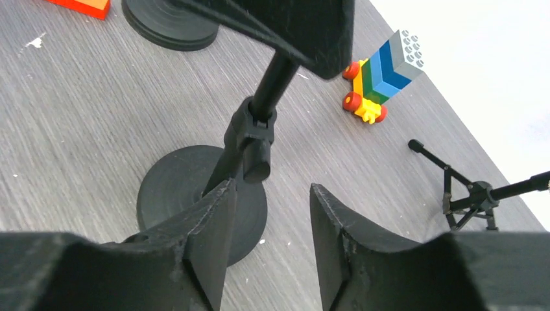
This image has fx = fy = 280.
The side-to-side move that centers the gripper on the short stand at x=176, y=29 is 11 centimeters left.
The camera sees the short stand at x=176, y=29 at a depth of 31 centimeters.
